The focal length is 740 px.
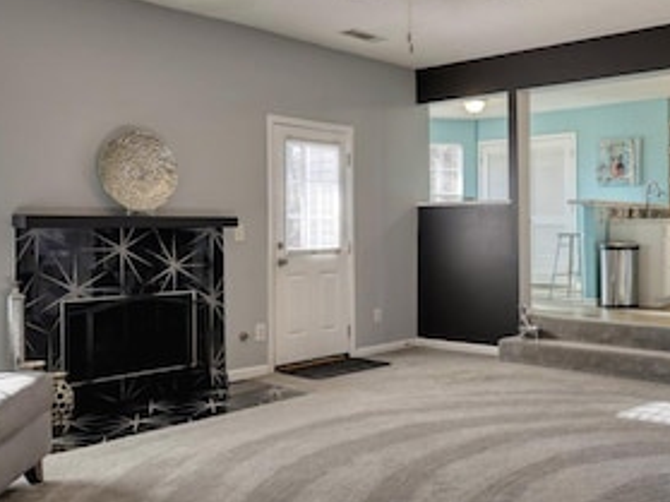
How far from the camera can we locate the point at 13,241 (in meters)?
4.80

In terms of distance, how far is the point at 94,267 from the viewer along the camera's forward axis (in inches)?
199

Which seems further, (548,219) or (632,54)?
(548,219)

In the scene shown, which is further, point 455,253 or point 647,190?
point 647,190

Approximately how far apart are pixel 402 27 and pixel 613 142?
4.32 m

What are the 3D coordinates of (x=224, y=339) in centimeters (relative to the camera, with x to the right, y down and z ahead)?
(-77, 64, 567)

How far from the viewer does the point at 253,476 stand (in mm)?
3524

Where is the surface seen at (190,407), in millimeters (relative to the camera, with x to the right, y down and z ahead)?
(-881, 991, 4997)

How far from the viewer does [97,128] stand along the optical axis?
202 inches

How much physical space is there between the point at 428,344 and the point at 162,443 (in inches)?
133

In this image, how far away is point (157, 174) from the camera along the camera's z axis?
209 inches

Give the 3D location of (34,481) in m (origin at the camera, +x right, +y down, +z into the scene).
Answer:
(-1.31, 1.03, 3.64)

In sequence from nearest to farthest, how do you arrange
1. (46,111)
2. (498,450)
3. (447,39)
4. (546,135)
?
(498,450) < (46,111) < (447,39) < (546,135)

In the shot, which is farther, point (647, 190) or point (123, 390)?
point (647, 190)

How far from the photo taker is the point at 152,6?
5363 millimetres

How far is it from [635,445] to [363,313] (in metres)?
3.39

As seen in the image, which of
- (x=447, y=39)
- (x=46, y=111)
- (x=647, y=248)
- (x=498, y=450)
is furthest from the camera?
(x=647, y=248)

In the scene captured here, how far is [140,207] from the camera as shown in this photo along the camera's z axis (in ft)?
17.2

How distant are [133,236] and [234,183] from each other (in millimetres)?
935

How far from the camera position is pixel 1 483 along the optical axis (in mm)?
3219

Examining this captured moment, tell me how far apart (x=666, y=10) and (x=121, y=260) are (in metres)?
4.12

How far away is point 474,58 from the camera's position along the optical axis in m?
6.61

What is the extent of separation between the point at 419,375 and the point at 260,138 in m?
2.23
